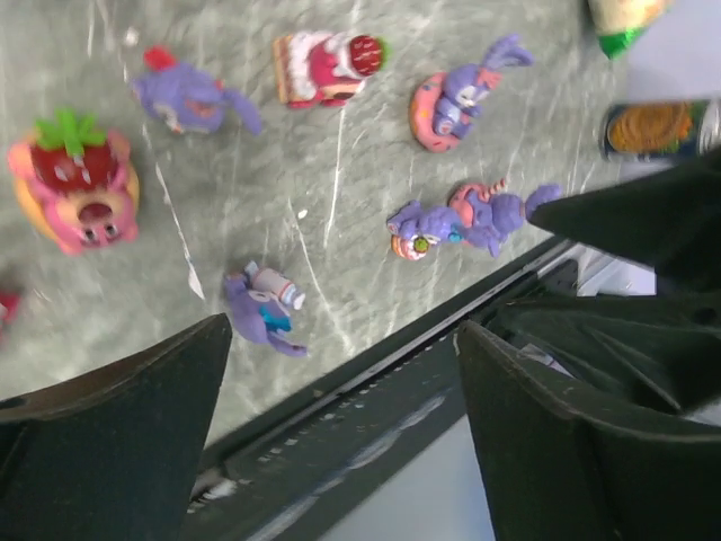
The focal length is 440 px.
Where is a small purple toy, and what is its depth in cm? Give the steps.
Location: (261, 318)
Edge pixels: (249, 341), (277, 299)
Size in the image = sqrt((277 - 249)^2 + (341 - 299)^2) = 50 px
True size ≈ 3.0 cm
Depth = focal length * true size / size in the image = 440 * 3.0 / 50 = 26.4 cm
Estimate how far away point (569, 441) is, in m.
0.067
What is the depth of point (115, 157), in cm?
20.2
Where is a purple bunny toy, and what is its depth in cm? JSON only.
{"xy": [469, 83], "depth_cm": 32.3}
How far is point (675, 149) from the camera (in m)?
0.503
